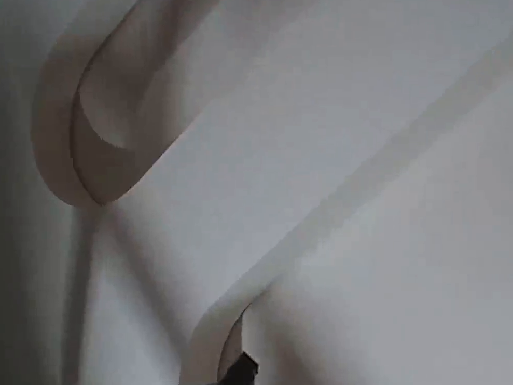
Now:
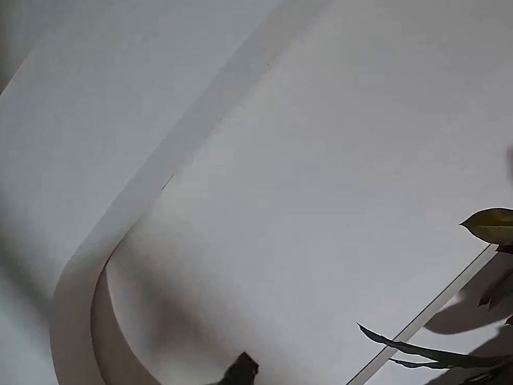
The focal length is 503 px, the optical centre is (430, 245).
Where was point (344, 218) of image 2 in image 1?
[478, 302]
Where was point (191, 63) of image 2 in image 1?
[355, 138]
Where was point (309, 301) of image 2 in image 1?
[431, 380]
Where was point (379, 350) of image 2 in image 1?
out of view
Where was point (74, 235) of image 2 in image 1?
[222, 283]
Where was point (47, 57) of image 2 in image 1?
[222, 116]
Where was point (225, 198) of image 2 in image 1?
[366, 267]
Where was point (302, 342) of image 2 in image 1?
out of view
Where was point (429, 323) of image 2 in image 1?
out of view
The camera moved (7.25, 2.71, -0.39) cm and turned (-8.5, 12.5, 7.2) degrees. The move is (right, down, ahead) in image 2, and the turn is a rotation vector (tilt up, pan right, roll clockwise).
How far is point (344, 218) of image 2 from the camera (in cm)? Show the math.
Match in image 1: (478, 302)
Lens distortion: small
Corrected for the turn = (478, 302) rotated by (8.5, -12.5, -7.2) degrees = (370, 228)
Shift in x = 370 - 344 = 26 px
Pixels from centre = 370 - 430 = -60 px
Depth = (focal length * move right - pixels from centre * move ahead) / shift = (503 * 7.25 - (-60) * (-0.39)) / 26 = (3646.75 - 23.4) / 26 = 3623.35 / 26 = 139.4 cm
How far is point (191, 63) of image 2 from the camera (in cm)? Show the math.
Match in image 1: (355, 138)
Lens distortion: too large to triangulate
Depth by eye ~ 120.7 cm
